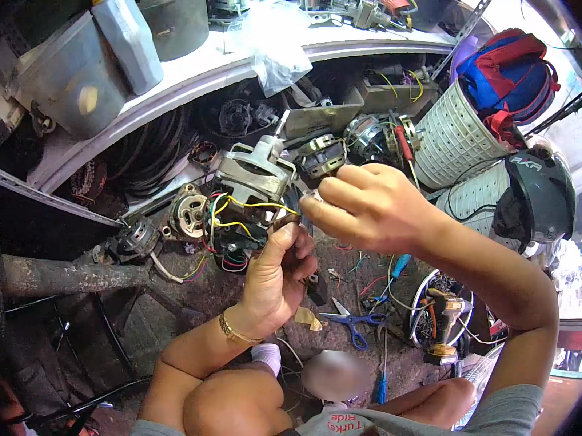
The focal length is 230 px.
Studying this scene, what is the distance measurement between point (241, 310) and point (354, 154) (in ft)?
1.917

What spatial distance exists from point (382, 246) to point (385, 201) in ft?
0.123

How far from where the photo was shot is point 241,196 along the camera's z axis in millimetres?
217

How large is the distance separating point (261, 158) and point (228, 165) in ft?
0.119

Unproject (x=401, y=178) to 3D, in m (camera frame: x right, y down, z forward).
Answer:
(0.095, -0.034, 0.176)

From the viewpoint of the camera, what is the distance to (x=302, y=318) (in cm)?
59.5

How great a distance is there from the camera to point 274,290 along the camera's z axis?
0.709 ft

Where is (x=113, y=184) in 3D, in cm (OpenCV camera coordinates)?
(-45.2, -8.7, 44.0)

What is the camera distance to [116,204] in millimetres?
506

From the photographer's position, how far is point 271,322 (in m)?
0.222

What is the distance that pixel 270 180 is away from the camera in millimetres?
226

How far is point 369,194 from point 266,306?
14.4 cm

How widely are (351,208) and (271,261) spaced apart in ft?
0.303

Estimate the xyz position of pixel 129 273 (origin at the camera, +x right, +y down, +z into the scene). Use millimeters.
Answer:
(-401, 139, 443)

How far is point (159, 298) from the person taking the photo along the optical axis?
574mm

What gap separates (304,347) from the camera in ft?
1.897

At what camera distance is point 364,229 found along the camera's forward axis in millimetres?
166
